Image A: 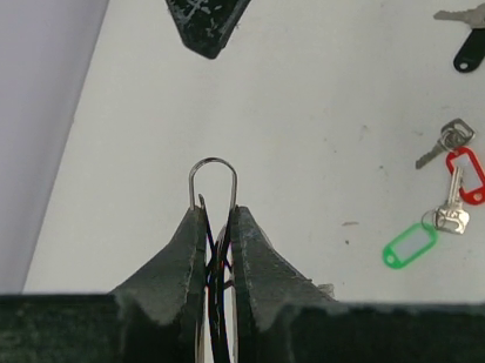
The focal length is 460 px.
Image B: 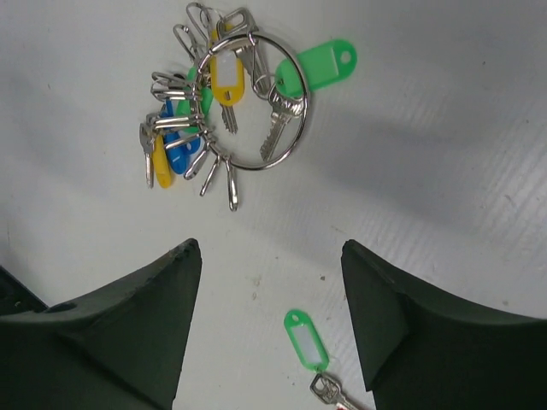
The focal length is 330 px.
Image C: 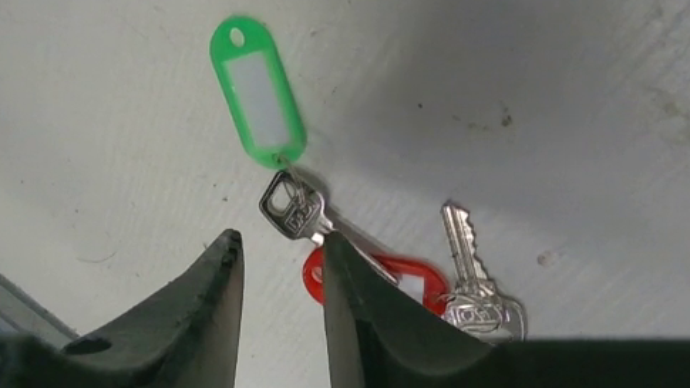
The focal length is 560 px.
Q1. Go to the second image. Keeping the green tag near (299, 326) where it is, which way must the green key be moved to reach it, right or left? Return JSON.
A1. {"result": "right"}

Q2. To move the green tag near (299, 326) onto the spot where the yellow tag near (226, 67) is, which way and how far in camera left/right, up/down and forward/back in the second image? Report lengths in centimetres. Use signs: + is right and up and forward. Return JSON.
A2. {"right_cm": -4.9, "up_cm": 17.6, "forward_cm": -2.5}

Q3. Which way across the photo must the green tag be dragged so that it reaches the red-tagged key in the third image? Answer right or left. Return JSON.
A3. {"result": "right"}

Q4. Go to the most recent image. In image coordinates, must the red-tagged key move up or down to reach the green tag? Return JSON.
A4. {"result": "up"}

